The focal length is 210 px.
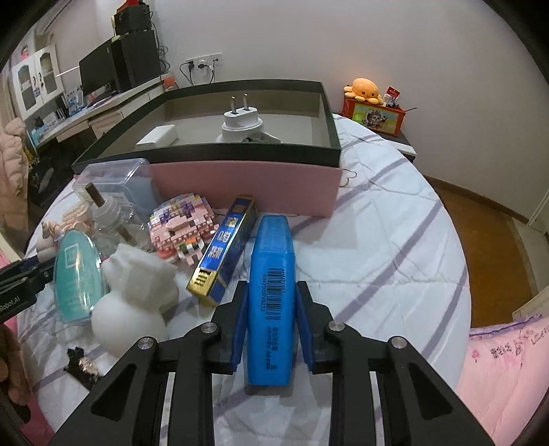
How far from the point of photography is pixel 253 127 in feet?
0.523

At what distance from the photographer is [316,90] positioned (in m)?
0.262

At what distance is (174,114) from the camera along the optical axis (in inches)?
12.29

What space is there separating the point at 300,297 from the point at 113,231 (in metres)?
0.132

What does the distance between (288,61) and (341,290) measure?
1262mm

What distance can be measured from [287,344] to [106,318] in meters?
0.094

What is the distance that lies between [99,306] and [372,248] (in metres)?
0.178

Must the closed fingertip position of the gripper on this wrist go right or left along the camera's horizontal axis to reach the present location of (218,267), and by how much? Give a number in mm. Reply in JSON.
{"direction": "left", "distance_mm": 31}

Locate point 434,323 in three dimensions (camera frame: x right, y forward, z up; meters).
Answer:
(0.109, 0.100, -0.058)

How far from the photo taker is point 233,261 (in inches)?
5.21

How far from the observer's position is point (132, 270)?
8.9cm

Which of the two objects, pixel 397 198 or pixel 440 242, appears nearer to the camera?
pixel 440 242

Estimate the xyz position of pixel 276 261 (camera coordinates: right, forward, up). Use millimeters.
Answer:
(3, 110, -14)

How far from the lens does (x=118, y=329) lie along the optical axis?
0.261 feet

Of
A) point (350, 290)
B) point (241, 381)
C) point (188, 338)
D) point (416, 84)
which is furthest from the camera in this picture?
point (416, 84)

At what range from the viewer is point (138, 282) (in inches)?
3.55

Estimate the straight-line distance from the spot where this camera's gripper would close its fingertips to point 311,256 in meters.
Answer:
0.035

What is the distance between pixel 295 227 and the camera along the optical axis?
154mm

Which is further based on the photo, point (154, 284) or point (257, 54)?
point (257, 54)

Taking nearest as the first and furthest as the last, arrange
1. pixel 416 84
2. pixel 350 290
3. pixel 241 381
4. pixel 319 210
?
pixel 241 381 → pixel 350 290 → pixel 319 210 → pixel 416 84

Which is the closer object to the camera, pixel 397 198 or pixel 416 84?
pixel 397 198

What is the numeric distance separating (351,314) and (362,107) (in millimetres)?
1090

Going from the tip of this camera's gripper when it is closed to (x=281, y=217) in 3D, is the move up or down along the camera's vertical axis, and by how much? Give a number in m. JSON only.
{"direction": "up", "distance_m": 0.049}

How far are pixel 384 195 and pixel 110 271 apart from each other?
0.708 ft

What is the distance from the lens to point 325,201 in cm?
14.8

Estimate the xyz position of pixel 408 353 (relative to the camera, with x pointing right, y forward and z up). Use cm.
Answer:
(4.8, 5.3, -4.1)

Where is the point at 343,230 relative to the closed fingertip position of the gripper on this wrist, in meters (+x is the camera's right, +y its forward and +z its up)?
(0.053, 0.021, 0.040)
